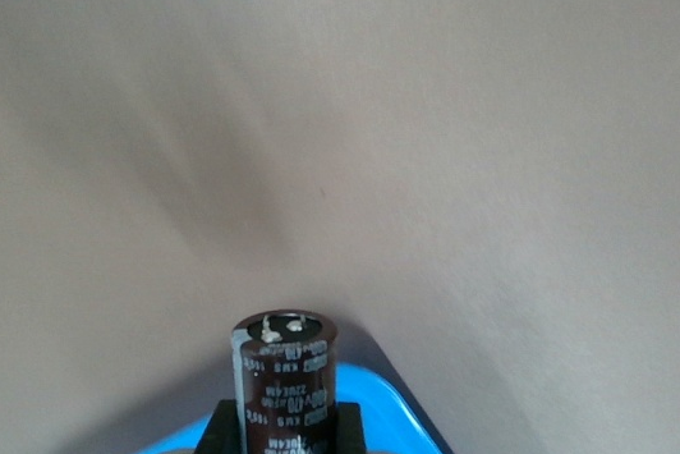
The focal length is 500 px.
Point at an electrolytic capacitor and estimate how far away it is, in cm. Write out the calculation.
Location: (283, 398)
Opposite edges: (236, 401), (334, 402)
Span in pixels = √((334 - 236)² + (402 - 401)²) = 98 px
Actual span ≈ 2.8 cm
Depth = focal length × actual span / span in pixels = 500 × 2.8 / 98 = 14.3 cm
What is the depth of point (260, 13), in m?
0.203
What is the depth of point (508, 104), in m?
0.210
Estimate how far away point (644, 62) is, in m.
0.202
